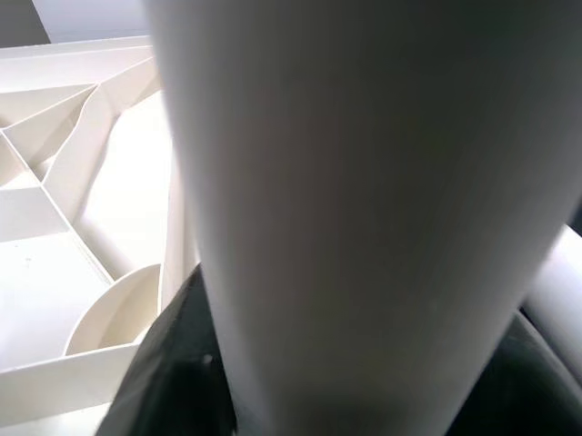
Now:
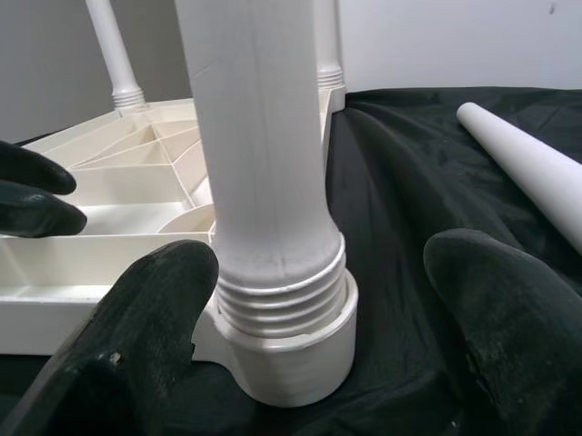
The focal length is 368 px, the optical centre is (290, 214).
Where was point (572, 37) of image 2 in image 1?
out of view
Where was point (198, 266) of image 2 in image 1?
on the gripper
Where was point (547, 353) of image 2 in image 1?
on the gripper
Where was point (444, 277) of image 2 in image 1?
on the gripper
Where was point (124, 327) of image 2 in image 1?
on the gripper
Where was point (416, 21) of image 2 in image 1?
out of view
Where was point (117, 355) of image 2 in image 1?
on the gripper
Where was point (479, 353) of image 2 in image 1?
on the gripper
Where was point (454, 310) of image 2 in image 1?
on the gripper
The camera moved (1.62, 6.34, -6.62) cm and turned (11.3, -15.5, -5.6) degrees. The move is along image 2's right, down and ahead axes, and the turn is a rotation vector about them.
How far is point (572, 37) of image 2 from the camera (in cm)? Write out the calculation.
In image 1: out of view, so can't triangulate
Depth: about 46.5 cm
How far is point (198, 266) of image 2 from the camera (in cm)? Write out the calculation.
In image 1: it moves with the camera, so can't triangulate
Depth: about 8.8 cm
